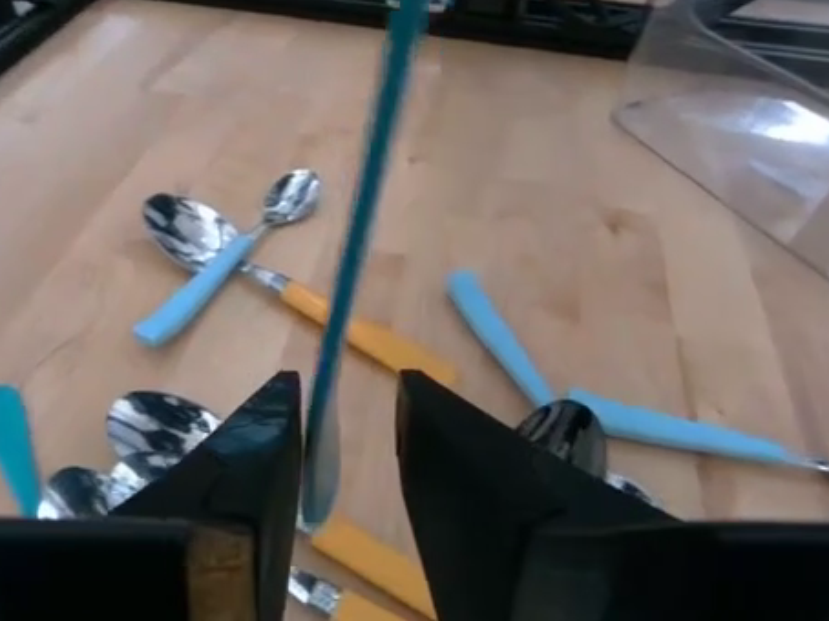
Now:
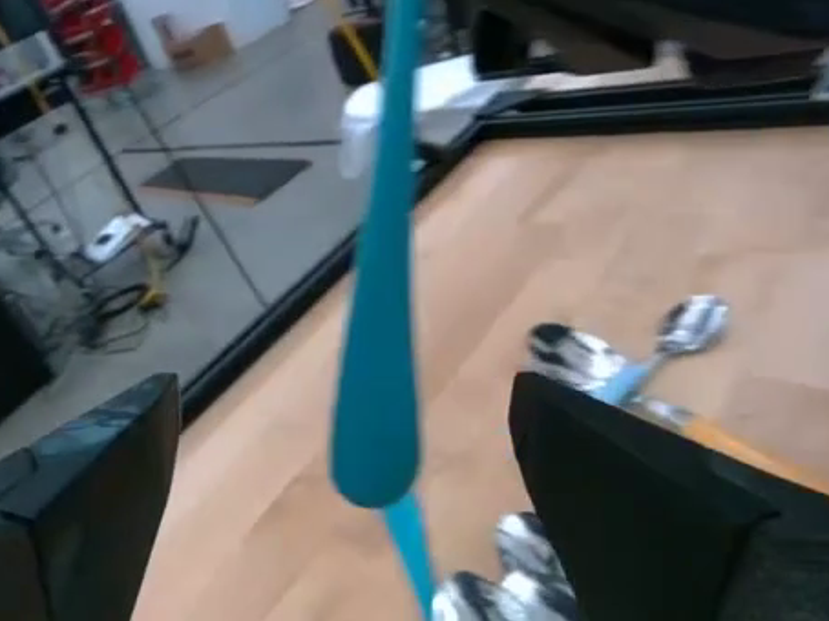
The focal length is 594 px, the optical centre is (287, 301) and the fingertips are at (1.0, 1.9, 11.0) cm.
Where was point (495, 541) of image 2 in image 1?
[106, 430]
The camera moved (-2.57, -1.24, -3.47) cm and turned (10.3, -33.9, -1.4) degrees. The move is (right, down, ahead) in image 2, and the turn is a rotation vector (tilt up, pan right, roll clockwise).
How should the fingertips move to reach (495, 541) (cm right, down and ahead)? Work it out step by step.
Match in image 1: (106, 430)
Lens distortion: small, but there's too little parallax to triangulate reliably
Depth by eye ≈ 27.6 cm
Right of the camera ≈ 9.8 cm
Down from the camera ≈ 11.3 cm
From the fingertips = (right, down, depth) - fingertips = (9.8, 11.3, 27.6) - (1.0, 1.9, 11.0) = (8.8, 9.4, 16.6) cm
Between the fingers? no
